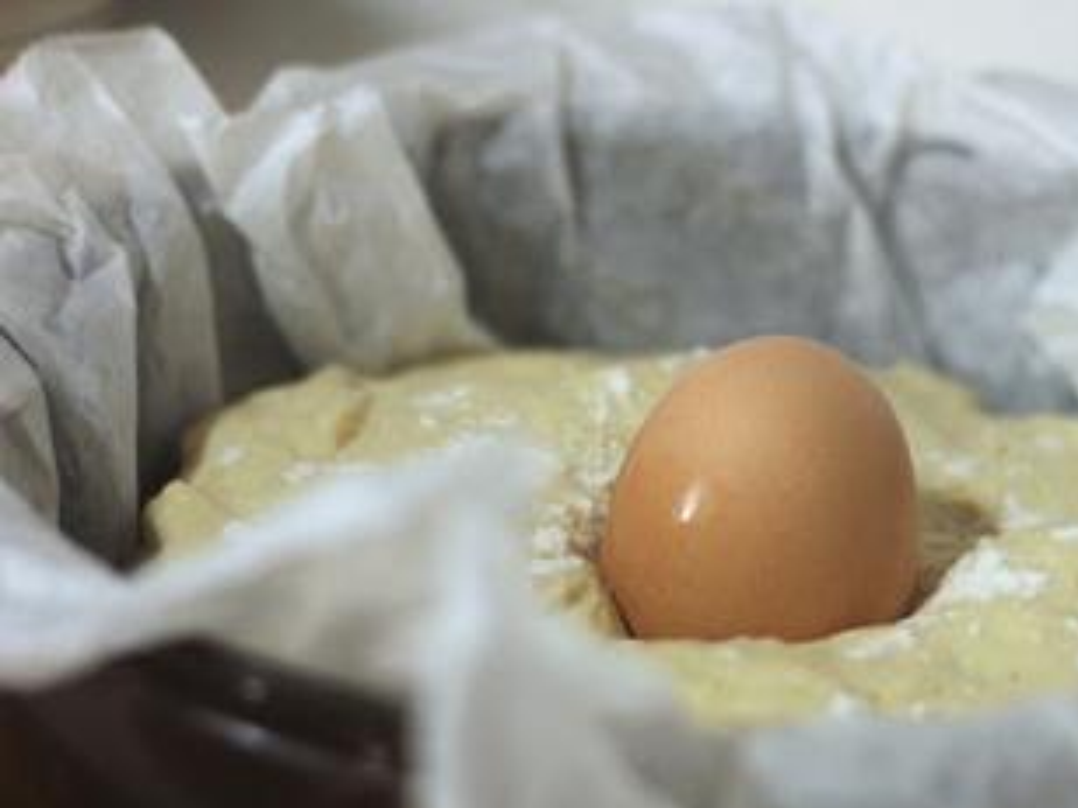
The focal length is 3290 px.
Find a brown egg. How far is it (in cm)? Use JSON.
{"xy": [764, 501], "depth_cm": 46.5}
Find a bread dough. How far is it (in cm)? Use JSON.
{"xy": [988, 498], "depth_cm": 51.6}
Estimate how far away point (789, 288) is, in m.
0.569
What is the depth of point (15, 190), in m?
0.486
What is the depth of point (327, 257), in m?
0.534
